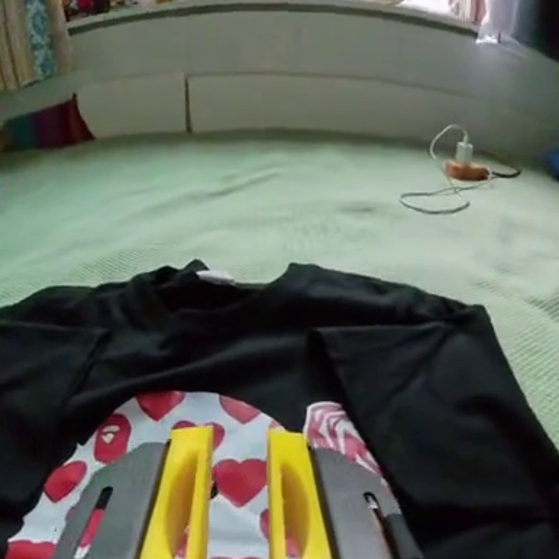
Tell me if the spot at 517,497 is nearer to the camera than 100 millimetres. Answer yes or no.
no

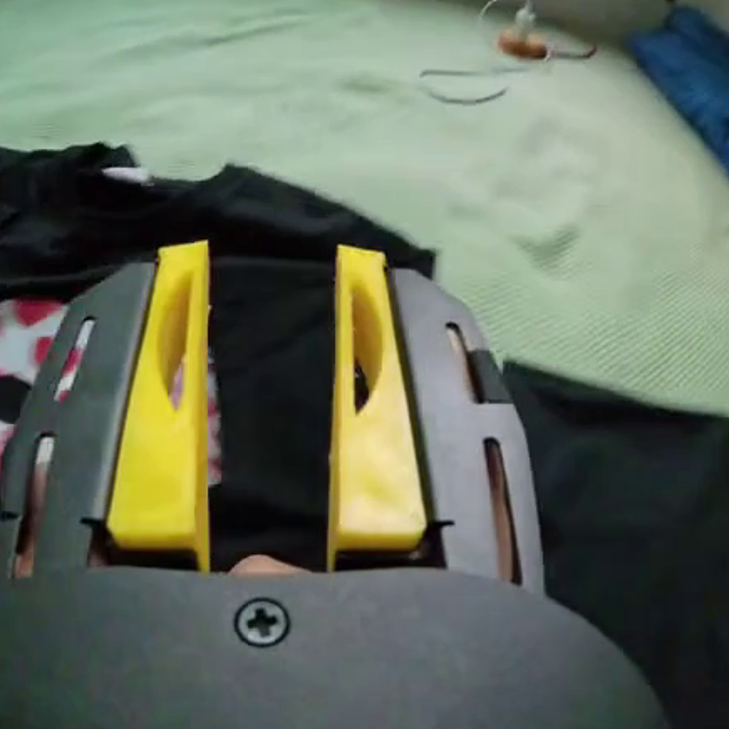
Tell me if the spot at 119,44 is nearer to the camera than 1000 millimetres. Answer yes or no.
yes

